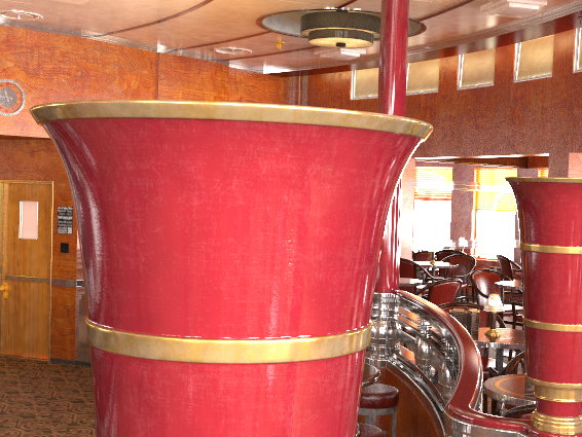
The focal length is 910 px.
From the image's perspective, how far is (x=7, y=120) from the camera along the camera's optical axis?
31.4 ft

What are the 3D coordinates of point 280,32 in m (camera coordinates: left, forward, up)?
(0.11, 9.42, 1.91)

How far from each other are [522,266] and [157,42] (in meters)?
8.36

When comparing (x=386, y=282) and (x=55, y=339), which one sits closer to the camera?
(x=386, y=282)

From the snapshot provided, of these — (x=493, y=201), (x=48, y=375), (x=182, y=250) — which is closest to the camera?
(x=182, y=250)

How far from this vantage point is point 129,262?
31.4 inches

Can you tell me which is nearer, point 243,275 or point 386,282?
point 243,275

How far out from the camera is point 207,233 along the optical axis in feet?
2.52

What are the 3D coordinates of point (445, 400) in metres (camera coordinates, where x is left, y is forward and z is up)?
(-0.84, 4.90, -0.99)

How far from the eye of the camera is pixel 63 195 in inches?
400

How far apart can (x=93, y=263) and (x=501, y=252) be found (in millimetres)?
12651

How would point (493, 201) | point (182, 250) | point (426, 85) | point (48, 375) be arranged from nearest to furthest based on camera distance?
1. point (182, 250)
2. point (48, 375)
3. point (426, 85)
4. point (493, 201)

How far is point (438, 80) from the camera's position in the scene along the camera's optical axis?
1105 centimetres

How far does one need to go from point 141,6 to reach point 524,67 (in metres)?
4.09

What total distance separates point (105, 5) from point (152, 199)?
809cm

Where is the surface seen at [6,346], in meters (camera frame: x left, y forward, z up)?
(3.23, 10.62, -1.46)

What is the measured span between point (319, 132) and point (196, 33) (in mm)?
9238

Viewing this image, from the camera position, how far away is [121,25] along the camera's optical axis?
946 centimetres

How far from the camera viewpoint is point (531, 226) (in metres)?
2.64

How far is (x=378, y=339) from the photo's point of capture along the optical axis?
6.59 metres

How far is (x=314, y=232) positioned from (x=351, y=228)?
4cm

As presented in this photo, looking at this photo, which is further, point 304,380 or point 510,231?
point 510,231

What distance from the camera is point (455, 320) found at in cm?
507
